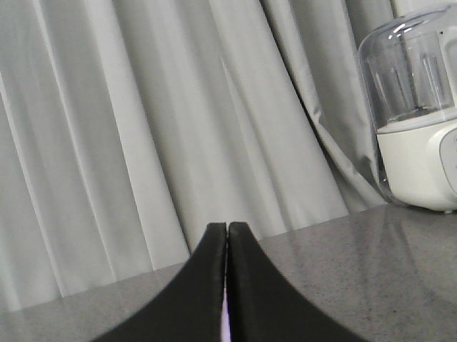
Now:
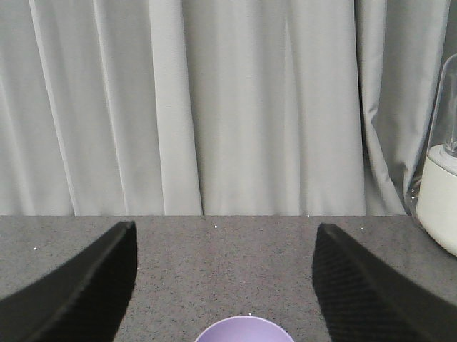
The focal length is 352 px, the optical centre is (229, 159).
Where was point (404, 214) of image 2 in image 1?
[385, 203]
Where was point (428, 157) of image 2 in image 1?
[378, 134]
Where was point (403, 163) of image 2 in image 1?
[364, 156]
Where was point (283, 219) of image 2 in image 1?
[272, 239]
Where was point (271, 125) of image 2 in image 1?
[234, 150]
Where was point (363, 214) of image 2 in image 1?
[347, 213]
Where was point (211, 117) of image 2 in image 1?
[178, 159]
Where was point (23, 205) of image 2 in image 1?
[8, 301]
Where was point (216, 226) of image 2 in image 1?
hidden
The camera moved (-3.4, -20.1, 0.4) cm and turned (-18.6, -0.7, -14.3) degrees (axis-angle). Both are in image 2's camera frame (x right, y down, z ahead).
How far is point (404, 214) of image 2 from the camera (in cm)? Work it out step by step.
In image 1: (385, 203)
Lens distortion: small
Without the rotation = (385, 203) rotated by (18.6, 0.7, 14.3) degrees = (388, 127)
Disparity in y = 127 − 214 = -87 px
Pixels from centre = 127 − 159 = -32 px
Depth = (focal length × move down − pixels from centre × move ahead) ÷ disparity = (352 × (-20.1) − (-32) × 0.4) ÷ (-87) = (-7075.2 − (-12.8)) ÷ (-87) = -7062.4 ÷ (-87) = 81.2 cm
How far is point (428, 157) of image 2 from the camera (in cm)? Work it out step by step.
In image 1: (378, 134)
Lens distortion: small
Without the rotation = (378, 134) rotated by (18.6, 0.7, 14.3) degrees = (409, 55)
Disparity in y = 55 − 157 = -102 px
Pixels from centre = 55 − 159 = -104 px
Depth = (focal length × move down − pixels from centre × move ahead) ÷ disparity = (352 × (-20.1) − (-104) × 0.4) ÷ (-102) = (-7075.2 − (-41.6)) ÷ (-102) = -7033.6 ÷ (-102) = 69.0 cm
